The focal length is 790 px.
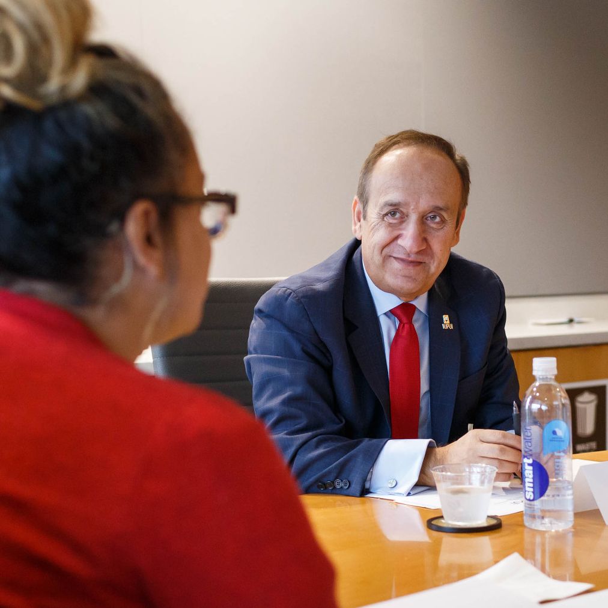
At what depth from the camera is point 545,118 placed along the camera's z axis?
420cm

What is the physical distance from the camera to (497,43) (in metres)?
4.04

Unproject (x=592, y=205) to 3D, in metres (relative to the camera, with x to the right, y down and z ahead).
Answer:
(1.60, -0.55, 4.41)

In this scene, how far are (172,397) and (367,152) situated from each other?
10.7 feet

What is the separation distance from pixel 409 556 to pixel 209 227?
0.56m

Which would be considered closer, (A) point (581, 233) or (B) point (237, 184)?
(B) point (237, 184)

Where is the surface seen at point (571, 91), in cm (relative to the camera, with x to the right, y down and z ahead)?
(144, -115, 428)

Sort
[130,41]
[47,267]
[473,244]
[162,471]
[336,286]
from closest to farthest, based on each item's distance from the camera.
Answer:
[162,471] → [47,267] → [336,286] → [130,41] → [473,244]

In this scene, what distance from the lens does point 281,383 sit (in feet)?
5.28

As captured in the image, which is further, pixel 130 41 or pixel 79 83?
pixel 130 41

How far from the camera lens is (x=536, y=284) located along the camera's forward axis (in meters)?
4.19

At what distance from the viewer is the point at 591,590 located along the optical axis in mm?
909

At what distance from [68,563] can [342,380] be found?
3.93 feet

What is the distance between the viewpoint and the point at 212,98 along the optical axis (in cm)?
335

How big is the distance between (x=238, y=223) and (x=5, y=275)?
2.81 m

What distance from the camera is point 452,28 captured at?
3930mm

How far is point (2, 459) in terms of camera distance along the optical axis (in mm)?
501

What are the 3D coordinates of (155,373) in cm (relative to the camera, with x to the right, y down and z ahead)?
(-37, 17, 195)

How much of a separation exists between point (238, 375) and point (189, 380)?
147mm

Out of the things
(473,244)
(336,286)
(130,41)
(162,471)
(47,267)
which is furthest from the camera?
(473,244)

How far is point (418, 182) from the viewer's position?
182 cm

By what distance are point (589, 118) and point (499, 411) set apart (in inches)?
118

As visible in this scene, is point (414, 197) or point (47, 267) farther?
point (414, 197)
